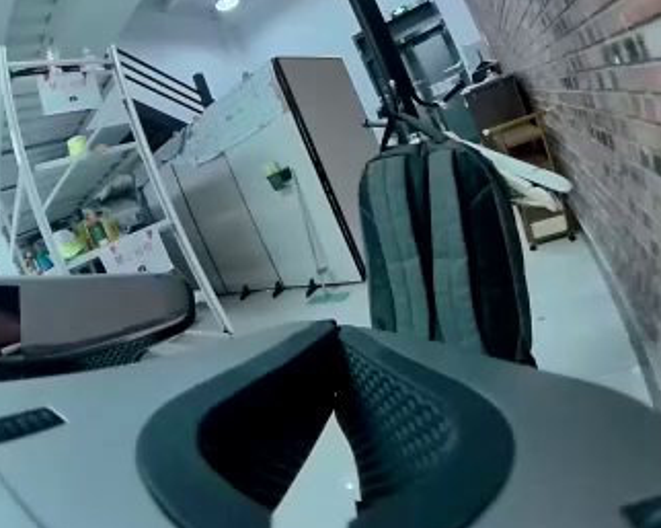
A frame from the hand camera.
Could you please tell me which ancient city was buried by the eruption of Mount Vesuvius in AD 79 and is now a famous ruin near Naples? Pompeii
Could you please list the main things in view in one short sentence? I can see a backpack, a metal shelf with items on it, tall panels, a mop, a brick wall and the gripper in the foreground.
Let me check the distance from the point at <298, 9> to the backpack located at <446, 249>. 5.9 m
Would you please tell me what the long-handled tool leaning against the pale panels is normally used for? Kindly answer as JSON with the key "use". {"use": "cleaning floors"}
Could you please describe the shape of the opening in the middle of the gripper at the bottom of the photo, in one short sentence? The opening is roughly triangular, narrowing to a point at the top.
